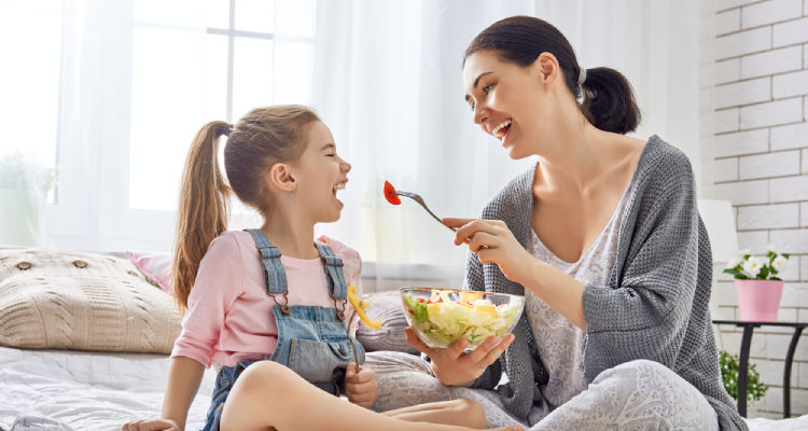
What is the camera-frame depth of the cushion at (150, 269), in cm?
252.5
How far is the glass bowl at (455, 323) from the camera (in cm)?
138.3
